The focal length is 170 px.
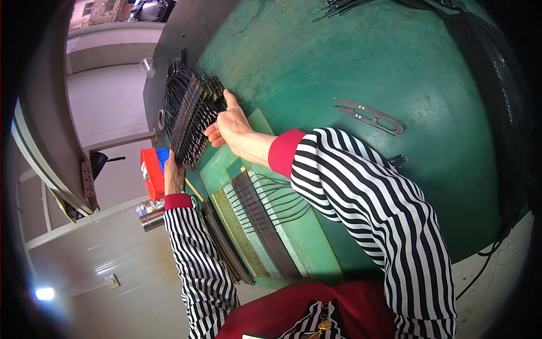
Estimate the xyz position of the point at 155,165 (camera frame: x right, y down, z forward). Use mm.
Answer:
(-453, -21, 548)

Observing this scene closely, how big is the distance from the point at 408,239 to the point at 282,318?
0.692 ft

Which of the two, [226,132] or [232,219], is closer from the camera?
[226,132]

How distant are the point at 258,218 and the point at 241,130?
200 millimetres

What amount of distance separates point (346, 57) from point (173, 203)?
0.467 meters

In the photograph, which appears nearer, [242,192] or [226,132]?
[226,132]

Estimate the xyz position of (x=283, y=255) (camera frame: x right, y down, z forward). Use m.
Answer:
(0.020, 0.183, 0.344)

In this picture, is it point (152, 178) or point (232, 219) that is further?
point (152, 178)

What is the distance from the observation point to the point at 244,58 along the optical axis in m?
0.291

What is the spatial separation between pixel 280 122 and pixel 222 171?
20.3 centimetres

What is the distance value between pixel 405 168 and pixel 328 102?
13.9 centimetres

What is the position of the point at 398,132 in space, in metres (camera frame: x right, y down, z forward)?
(0.150, -0.046, 0.168)

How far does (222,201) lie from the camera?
0.430 metres

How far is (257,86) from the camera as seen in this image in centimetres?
29.3

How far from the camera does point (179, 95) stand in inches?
14.56

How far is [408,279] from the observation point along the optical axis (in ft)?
0.341

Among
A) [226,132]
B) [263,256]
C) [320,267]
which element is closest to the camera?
[226,132]

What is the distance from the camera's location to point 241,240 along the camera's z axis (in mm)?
422

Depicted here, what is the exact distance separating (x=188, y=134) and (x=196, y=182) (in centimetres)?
19.3

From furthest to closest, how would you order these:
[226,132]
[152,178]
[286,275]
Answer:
[152,178] → [286,275] → [226,132]

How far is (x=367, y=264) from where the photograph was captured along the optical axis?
0.773 feet

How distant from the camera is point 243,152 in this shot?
0.251m

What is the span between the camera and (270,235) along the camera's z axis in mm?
354
